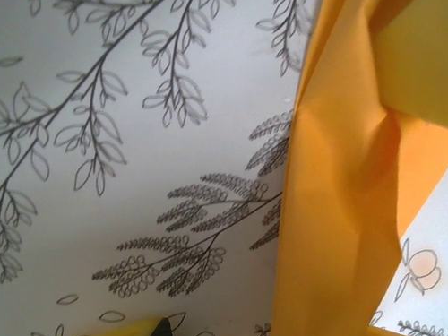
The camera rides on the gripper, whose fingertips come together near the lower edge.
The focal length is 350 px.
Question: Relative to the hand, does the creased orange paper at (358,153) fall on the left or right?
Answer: right

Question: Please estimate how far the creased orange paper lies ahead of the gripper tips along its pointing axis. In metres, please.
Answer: 0.015

